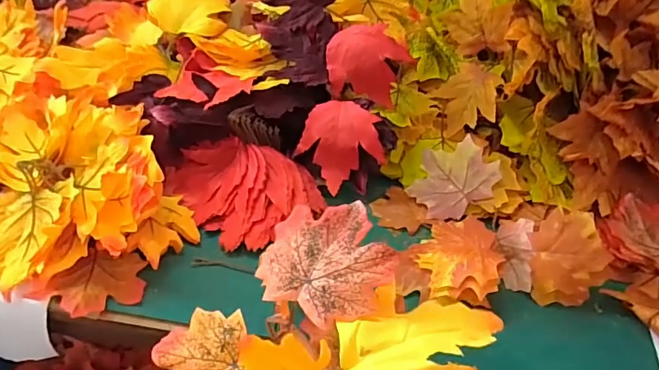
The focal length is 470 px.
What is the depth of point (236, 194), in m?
0.455
